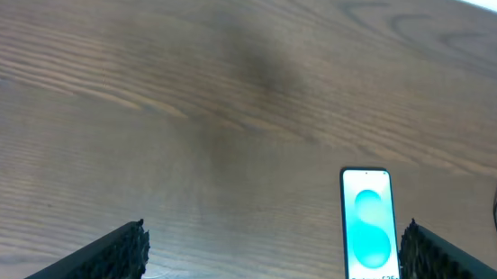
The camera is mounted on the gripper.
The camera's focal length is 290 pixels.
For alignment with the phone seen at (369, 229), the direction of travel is right.
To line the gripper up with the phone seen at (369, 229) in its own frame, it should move 12.4 cm to the right and 21.3 cm down.
